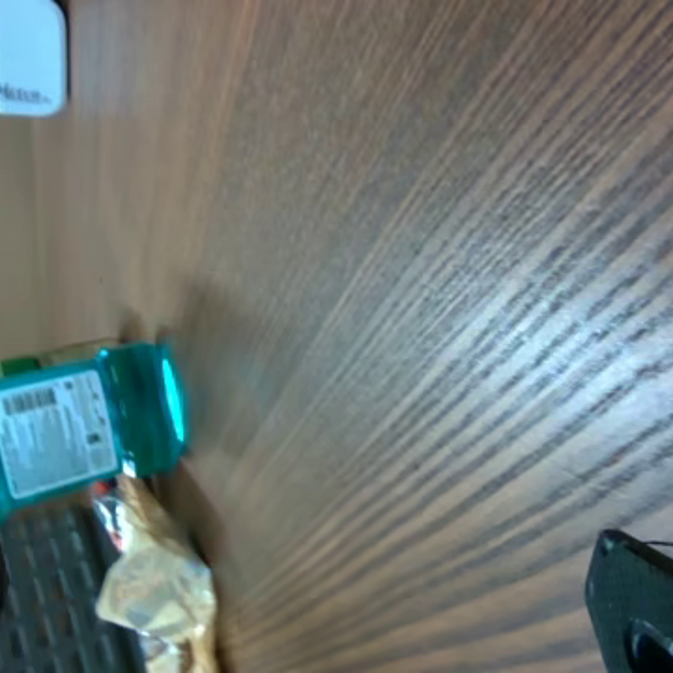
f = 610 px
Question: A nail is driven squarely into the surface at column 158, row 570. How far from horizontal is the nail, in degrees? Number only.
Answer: 1

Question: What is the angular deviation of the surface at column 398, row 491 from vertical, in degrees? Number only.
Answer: 90

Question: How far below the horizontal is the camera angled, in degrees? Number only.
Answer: 31

